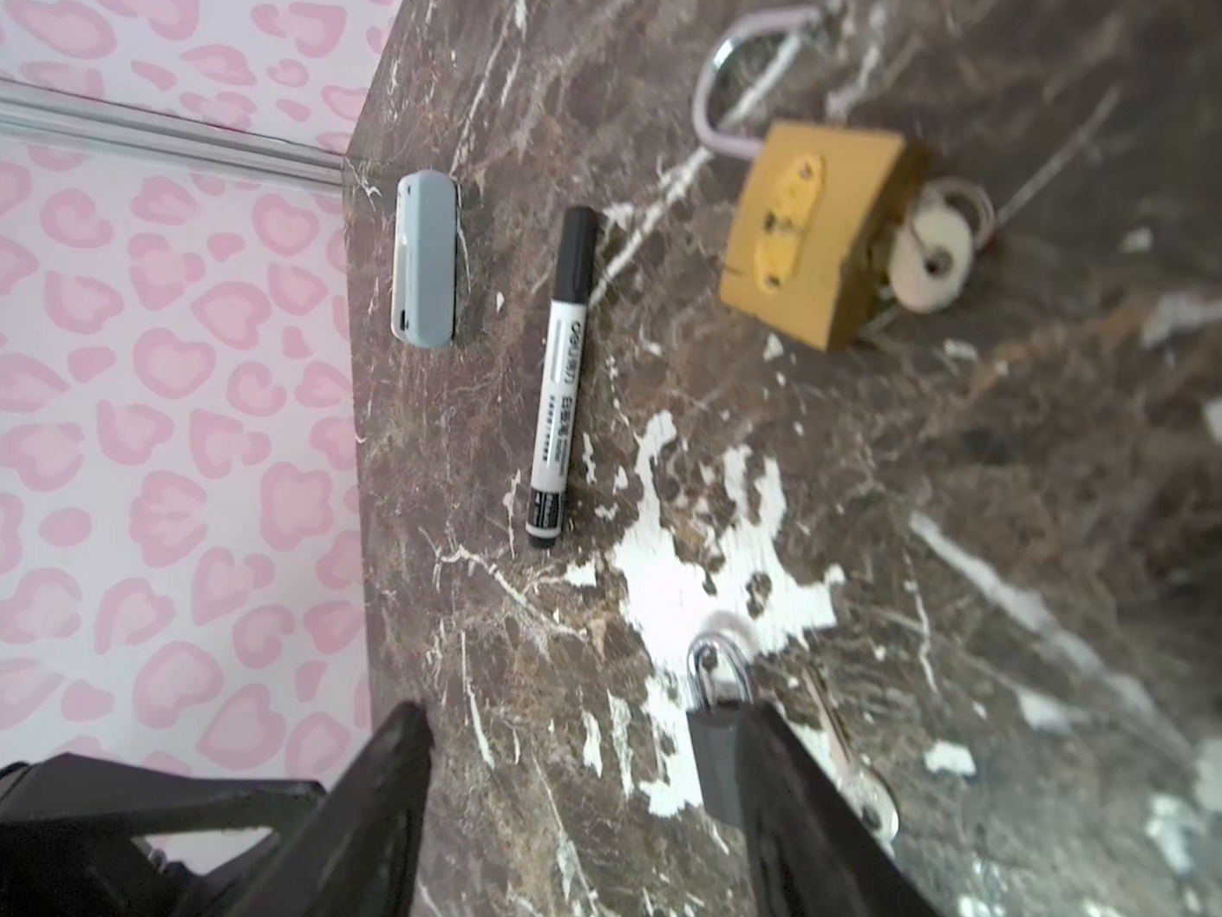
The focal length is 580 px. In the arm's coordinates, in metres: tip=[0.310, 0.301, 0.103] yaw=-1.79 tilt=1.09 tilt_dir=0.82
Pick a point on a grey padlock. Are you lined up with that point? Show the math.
Grey padlock: pixel (714, 735)
Going straight down, the gripper lands at: (899, 618)
Offset right in the picture: about -0.050 m
Offset up in the picture: about -0.046 m
Picture right, in the arm's axes = (cos(yaw), sin(yaw)) = (cos(-1.79), sin(-1.79)) = (-0.217, -0.976)
Picture up, in the arm's axes = (-sin(yaw), cos(yaw)) = (0.976, -0.217)
Move = offset right * picture right + offset up * picture up = -0.050 * (-0.217, -0.976) + (-0.046) * (0.976, -0.217) = (-0.034, 0.059) m
Goal = tip + move = (0.310, 0.301) + (-0.034, 0.059) = (0.276, 0.360) m
Length of the move = sqrt((-0.034)^2 + 0.059^2) = 0.068 m
Lined up (within 0.02 m)? 0.068 >= 0.02, so no
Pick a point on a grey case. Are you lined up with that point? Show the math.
Grey case: pixel (426, 270)
Going straight down, the gripper lands at: (899, 618)
Offset right in the picture: about -0.286 m
Offset up in the picture: about 0.130 m
Picture right, in the arm's axes = (cos(yaw), sin(yaw)) = (cos(-1.79), sin(-1.79)) = (-0.217, -0.976)
Picture up, in the arm's axes = (-sin(yaw), cos(yaw)) = (0.976, -0.217)
Move = offset right * picture right + offset up * picture up = -0.286 * (-0.217, -0.976) + 0.130 * (0.976, -0.217) = (0.189, 0.251) m
Goal = tip + move = (0.310, 0.301) + (0.189, 0.251) = (0.499, 0.552) m
Length of the move = sqrt(0.189^2 + 0.251^2) = 0.314 m
Lined up (within 0.02 m)? 0.314 >= 0.02, so no
